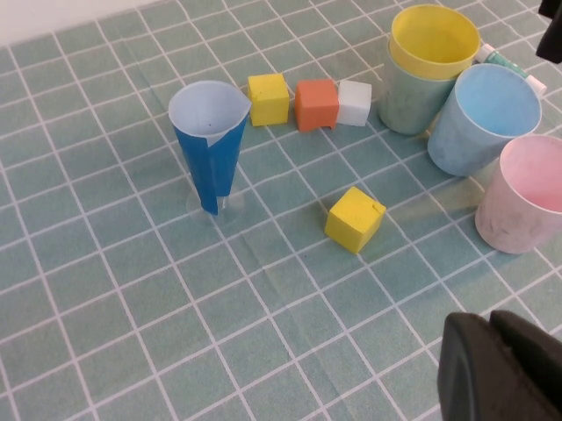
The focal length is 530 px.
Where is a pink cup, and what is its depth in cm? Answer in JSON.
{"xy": [520, 210], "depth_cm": 42.6}
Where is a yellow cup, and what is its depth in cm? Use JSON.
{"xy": [434, 44], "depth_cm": 51.0}
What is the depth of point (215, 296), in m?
0.44
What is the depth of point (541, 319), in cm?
44.7
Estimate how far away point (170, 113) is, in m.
0.37
